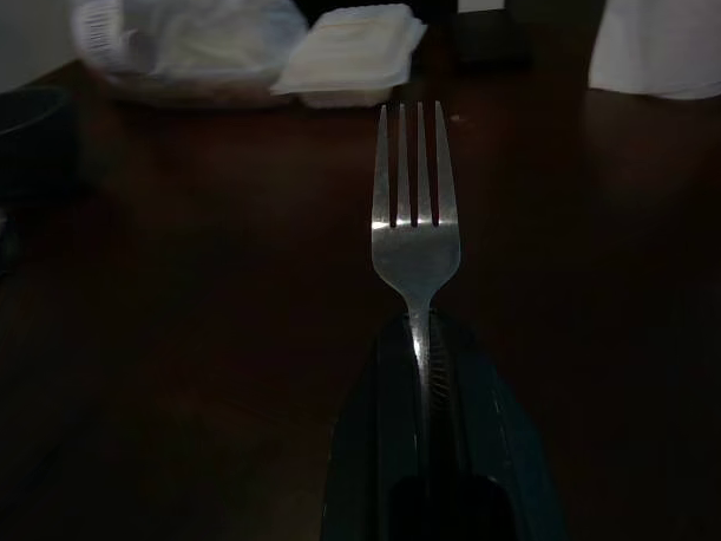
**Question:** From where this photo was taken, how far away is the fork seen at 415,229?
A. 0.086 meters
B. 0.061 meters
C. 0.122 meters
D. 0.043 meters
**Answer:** C. 0.122 meters

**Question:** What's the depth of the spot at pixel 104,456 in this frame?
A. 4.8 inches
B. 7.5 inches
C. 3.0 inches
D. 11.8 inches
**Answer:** B. 7.5 inches

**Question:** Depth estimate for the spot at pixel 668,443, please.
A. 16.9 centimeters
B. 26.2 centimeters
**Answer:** A. 16.9 centimeters

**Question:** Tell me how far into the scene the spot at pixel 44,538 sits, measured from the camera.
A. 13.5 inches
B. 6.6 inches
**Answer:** B. 6.6 inches

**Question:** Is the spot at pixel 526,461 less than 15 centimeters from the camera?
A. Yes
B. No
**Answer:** A. Yes

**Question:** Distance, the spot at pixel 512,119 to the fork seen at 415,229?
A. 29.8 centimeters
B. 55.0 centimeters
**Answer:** A. 29.8 centimeters

